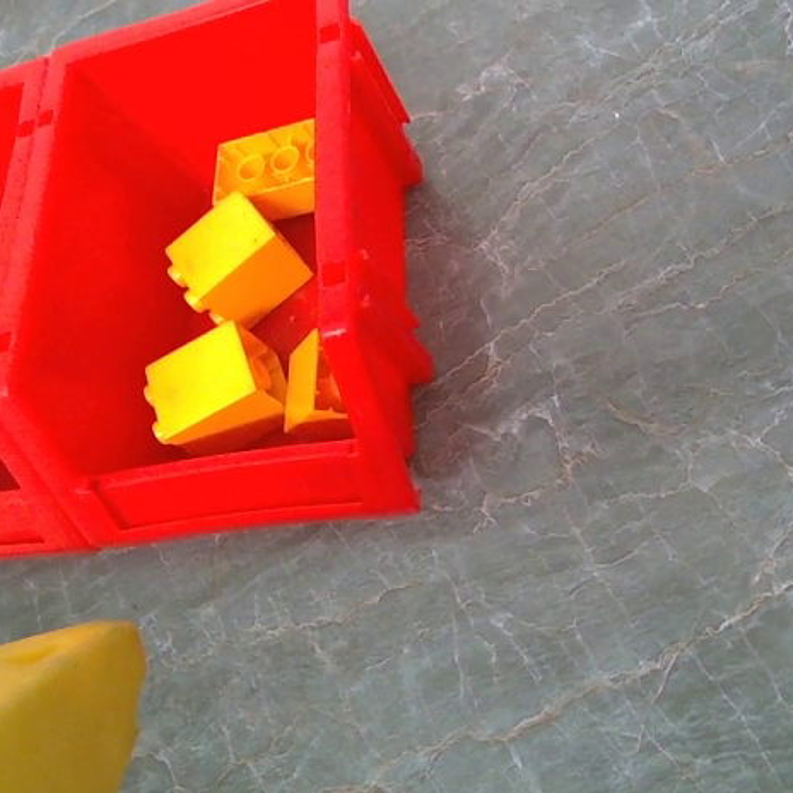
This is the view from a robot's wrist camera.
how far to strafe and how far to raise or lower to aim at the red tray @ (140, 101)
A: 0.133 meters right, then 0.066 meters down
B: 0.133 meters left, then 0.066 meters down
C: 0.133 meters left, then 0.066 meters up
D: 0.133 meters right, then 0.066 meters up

C

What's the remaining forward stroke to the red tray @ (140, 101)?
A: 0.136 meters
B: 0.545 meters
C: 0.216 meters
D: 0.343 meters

C

